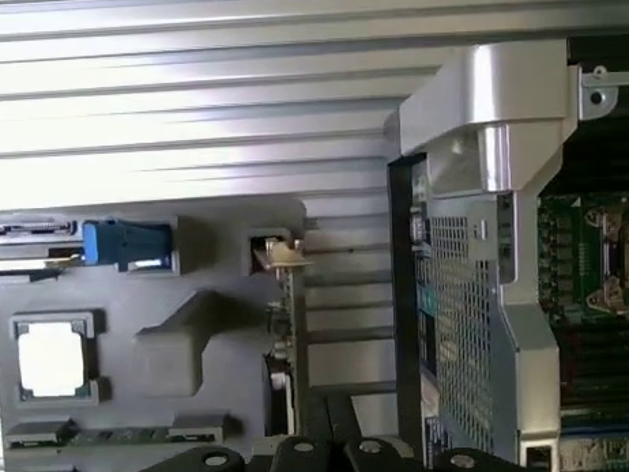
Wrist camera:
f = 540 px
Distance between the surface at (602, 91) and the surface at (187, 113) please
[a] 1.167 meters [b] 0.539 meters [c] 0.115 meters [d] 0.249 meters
d
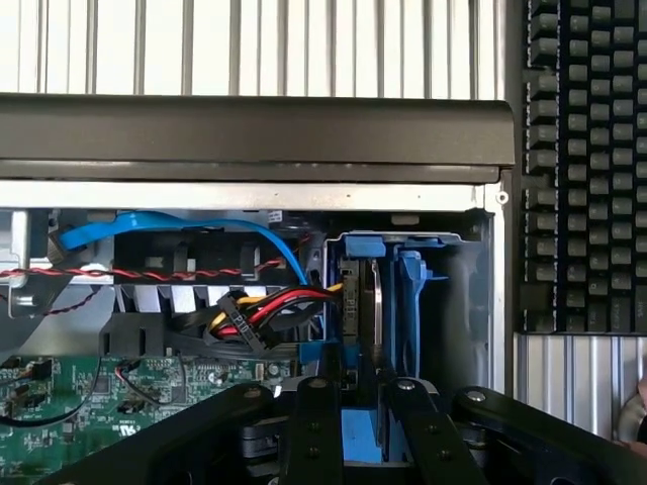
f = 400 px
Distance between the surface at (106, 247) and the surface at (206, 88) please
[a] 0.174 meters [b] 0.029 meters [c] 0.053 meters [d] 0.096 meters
a
